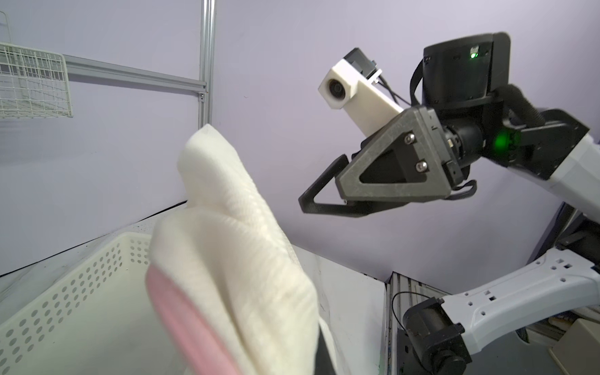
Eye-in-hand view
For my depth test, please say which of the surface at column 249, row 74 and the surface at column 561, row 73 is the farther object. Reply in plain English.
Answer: The surface at column 249, row 74 is farther.
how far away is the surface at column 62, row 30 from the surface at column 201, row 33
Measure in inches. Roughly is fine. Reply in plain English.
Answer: Roughly 14 in in a straight line.
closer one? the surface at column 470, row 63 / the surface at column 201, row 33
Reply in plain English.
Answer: The surface at column 470, row 63, by the look of it.
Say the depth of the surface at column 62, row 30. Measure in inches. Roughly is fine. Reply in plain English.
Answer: That's 17 in.
